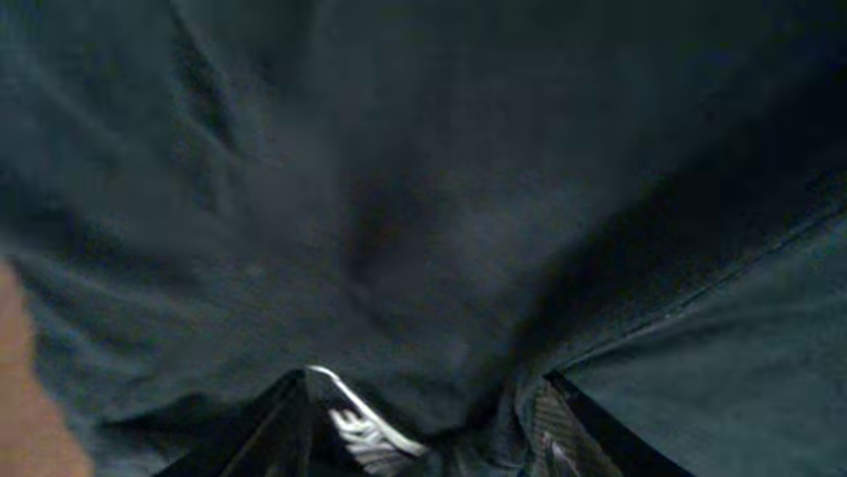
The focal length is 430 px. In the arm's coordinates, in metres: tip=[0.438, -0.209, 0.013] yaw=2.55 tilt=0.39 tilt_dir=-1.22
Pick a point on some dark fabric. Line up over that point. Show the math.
Dark fabric: pixel (396, 172)
Spot straight below the gripper: (443, 353)
Gap right in the picture: about -0.012 m
Gap up in the picture: about 0.046 m
Picture right, in the arm's axes = (cos(yaw), sin(yaw)) = (cos(2.55), sin(2.55)) = (-0.830, 0.558)
Picture up, in the arm's axes = (-sin(yaw), cos(yaw)) = (-0.558, -0.830)
Move = gap right * picture right + gap up * picture up = -0.012 * (-0.830, 0.558) + 0.046 * (-0.558, -0.830) = (-0.016, -0.045) m
New position = tip + move = (0.438, -0.209) + (-0.016, -0.045) = (0.422, -0.254) m
Length of the move = sqrt((-0.016)^2 + (-0.045)^2) = 0.048 m
Lined up before moving (within 0.02 m)? 0.048 >= 0.02, so no
